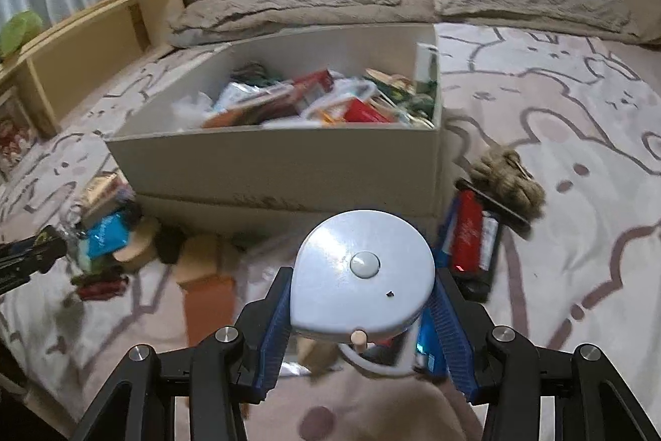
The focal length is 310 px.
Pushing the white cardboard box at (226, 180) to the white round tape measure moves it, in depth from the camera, closer
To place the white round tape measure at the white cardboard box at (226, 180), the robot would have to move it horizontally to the left in the image.
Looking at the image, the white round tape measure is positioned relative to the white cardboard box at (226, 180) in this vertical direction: down.
